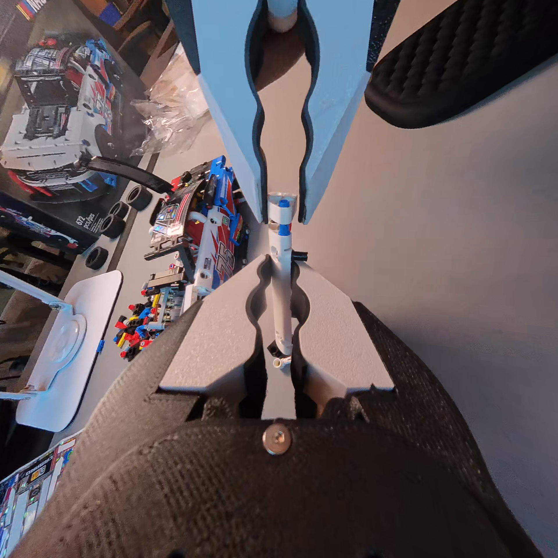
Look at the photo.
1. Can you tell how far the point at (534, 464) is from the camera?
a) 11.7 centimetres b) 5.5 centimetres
a) 11.7 centimetres
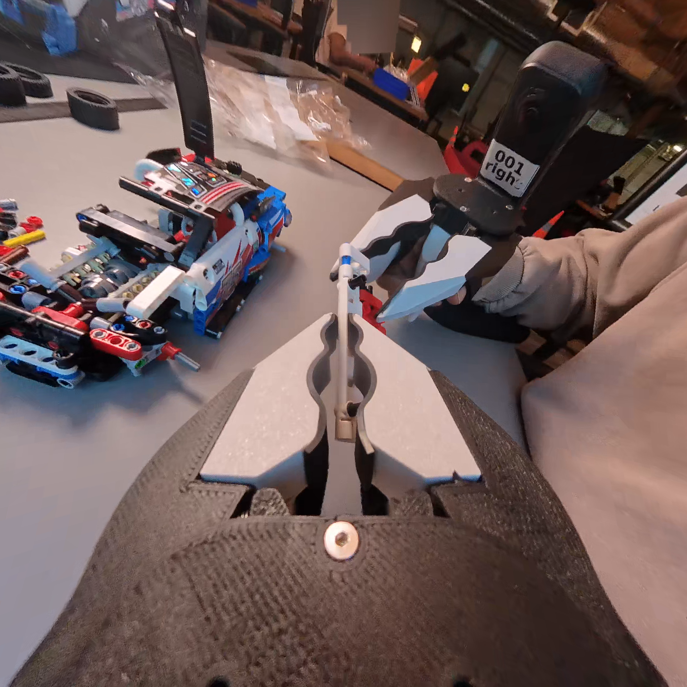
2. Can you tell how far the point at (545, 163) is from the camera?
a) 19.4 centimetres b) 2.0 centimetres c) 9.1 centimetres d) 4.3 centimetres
a) 19.4 centimetres
